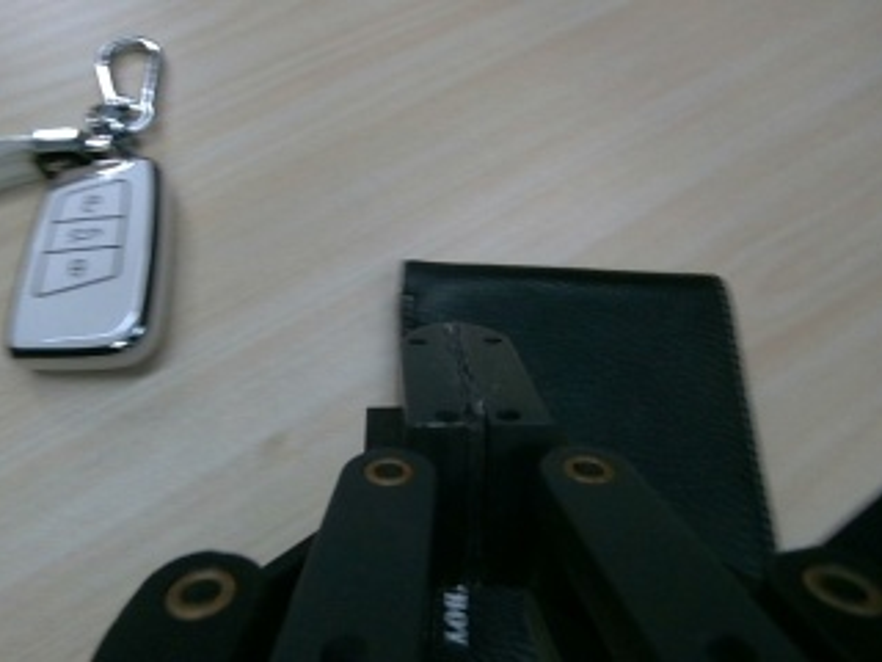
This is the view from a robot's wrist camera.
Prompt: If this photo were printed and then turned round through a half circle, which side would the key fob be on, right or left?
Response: Right.

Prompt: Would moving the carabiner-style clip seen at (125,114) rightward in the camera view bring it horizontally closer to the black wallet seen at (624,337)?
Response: Yes.

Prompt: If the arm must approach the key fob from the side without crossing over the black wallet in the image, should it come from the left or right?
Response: Left.

